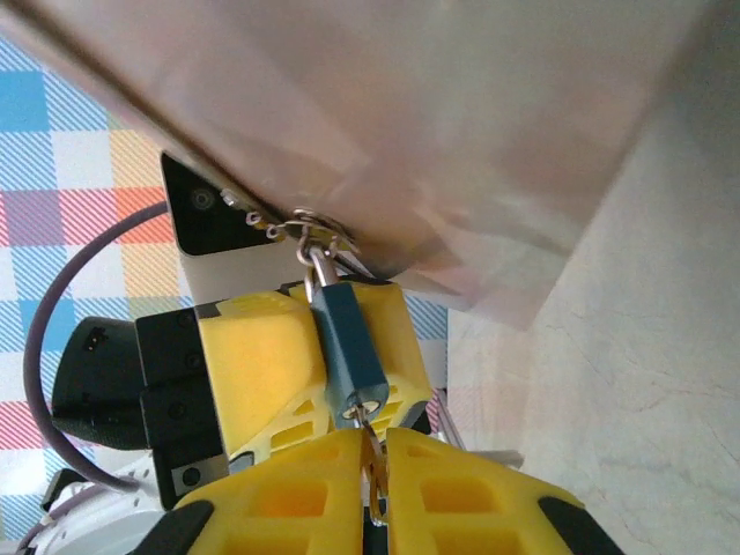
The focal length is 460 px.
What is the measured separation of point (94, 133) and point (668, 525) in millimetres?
806

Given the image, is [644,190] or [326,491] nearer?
[326,491]

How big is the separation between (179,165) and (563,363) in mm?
268

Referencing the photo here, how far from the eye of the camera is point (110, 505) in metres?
0.322

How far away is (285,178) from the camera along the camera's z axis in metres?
0.095

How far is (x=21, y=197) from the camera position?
2.292 feet

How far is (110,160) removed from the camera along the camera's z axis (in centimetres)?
69.5

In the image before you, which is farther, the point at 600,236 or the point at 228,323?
the point at 600,236

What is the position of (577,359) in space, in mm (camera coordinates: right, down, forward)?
(136, 51, 288)

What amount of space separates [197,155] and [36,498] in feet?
3.168

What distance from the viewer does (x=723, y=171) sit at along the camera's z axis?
17.2 cm

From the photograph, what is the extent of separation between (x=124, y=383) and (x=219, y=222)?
0.104 metres

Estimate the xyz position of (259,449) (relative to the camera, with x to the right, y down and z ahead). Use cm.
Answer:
(-2.5, 4.1, 11.0)

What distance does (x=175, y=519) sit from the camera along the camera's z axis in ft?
0.199

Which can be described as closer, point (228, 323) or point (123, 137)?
point (228, 323)

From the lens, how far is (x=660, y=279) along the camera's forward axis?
20.9cm

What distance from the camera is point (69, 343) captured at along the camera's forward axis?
0.212 meters
